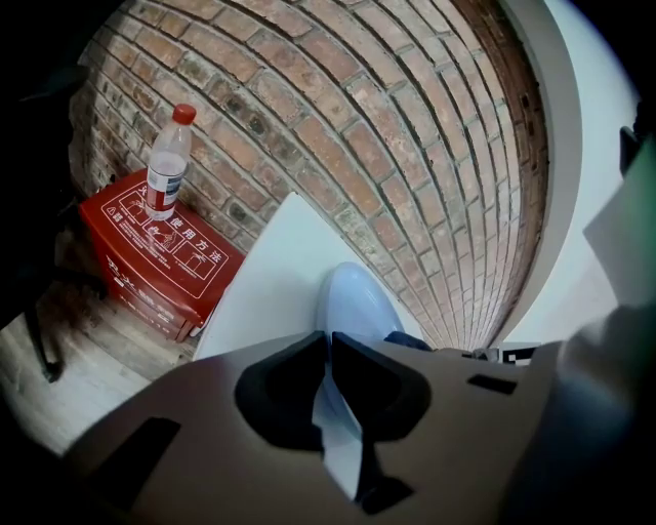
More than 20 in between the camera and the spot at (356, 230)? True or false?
false
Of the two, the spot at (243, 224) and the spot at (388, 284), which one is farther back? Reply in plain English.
The spot at (388, 284) is the farther one.
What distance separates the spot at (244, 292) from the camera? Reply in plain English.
The camera is 4.3 in from the spot at (244, 292).
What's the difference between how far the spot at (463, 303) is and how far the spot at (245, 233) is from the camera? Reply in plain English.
9.5 in, approximately.
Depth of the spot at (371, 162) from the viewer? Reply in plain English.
10.1 in from the camera.
